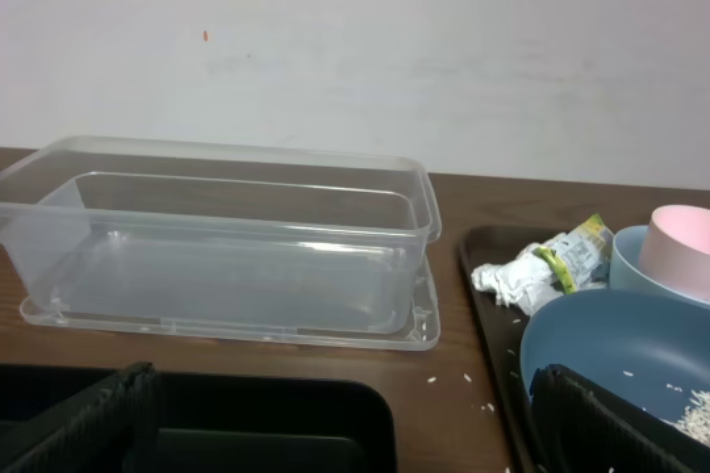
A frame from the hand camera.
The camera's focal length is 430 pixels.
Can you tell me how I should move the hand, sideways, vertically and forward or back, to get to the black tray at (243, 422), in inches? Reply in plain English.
Roughly 2.4 in left, 5.4 in down and 4.2 in forward.

